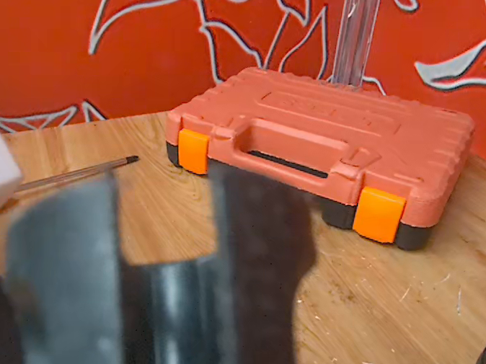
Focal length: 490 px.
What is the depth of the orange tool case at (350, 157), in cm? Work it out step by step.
Physical span ≈ 26.8 cm
Edges: (177, 108), (454, 187)
Span in pixels = √((454 − 177)² + (187 − 108)²) = 288 px
Depth = focal length × physical span / span in pixels = 490 × 26.8 / 288 = 45.6 cm
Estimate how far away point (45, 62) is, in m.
0.623
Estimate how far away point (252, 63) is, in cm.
72.5
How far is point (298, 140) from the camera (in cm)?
46.5
